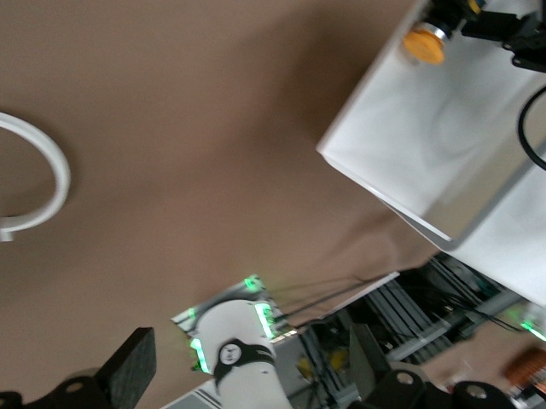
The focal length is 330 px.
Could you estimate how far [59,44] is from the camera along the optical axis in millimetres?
376

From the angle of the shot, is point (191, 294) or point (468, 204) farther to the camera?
point (191, 294)

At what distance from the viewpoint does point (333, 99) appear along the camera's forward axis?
53.8 cm

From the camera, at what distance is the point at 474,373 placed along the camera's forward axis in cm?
176.2

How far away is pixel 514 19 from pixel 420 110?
120 millimetres

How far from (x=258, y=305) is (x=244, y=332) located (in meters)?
0.090

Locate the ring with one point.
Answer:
(38, 175)

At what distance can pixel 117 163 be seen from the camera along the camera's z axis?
47.0 centimetres

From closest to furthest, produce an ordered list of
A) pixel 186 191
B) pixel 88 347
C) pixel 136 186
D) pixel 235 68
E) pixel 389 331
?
1. pixel 235 68
2. pixel 136 186
3. pixel 186 191
4. pixel 88 347
5. pixel 389 331

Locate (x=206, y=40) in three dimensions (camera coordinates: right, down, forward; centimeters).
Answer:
(-8.9, -21.8, 42.7)

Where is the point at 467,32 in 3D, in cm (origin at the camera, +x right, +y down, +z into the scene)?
(21.2, -19.3, 36.1)

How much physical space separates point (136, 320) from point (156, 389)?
0.835ft

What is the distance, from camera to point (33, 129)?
404mm

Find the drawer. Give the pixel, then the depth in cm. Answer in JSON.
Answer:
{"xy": [444, 128], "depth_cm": 42.9}

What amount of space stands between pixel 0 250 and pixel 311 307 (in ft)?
2.078

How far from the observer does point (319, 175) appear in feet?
2.015

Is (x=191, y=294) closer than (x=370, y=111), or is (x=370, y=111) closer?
(x=370, y=111)

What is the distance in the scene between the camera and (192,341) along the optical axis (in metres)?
0.678

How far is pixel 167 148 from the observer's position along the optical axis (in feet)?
1.591
